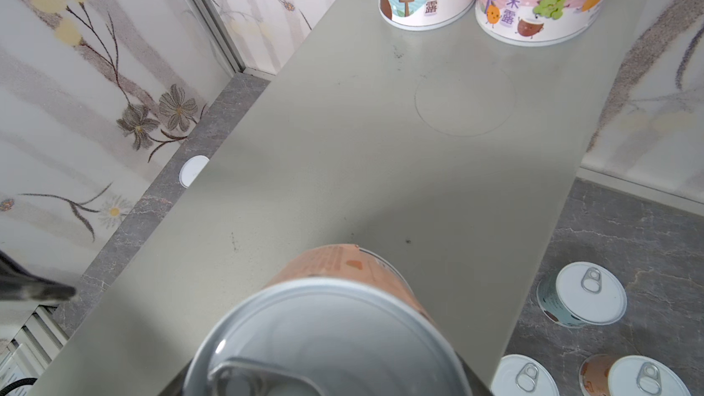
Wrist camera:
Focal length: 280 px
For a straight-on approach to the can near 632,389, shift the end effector 356 mm right and 234 mm down.
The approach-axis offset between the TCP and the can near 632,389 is 136 mm.
